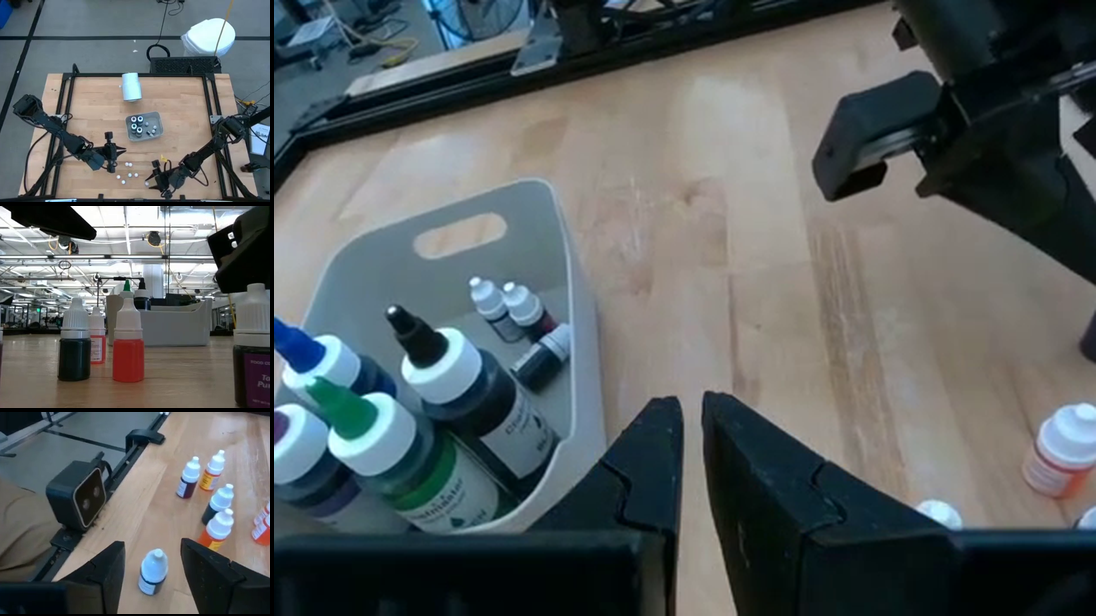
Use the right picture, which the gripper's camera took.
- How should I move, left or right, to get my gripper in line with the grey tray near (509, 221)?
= left
